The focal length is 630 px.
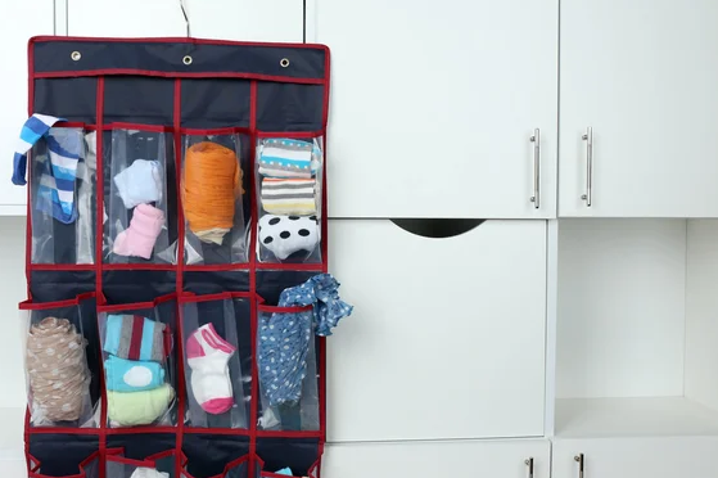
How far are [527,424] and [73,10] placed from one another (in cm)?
146

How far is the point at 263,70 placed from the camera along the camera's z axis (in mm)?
1492

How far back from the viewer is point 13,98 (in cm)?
146

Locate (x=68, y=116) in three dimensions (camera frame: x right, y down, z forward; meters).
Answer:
(-0.67, -0.28, 1.47)

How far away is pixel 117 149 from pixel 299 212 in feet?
1.47

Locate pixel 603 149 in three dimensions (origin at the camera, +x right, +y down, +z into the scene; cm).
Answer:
(61, -22, 158)

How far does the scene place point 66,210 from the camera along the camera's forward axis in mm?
1446

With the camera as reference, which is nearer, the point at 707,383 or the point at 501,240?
the point at 501,240

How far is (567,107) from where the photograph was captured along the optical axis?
157cm

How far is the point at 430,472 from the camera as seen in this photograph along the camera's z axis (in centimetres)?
154

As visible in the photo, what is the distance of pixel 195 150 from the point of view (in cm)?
143

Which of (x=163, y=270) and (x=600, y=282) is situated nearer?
(x=163, y=270)

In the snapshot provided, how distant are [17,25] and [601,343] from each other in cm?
182

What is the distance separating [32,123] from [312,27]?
66cm

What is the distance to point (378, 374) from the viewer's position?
153cm

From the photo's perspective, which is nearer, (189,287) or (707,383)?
(189,287)

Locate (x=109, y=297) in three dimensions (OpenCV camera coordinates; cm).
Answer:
(-58, 14, 147)

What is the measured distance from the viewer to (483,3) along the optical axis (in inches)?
60.4

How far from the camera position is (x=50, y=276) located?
57.7 inches

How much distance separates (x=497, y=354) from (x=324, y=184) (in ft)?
1.96

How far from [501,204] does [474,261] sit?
153 millimetres
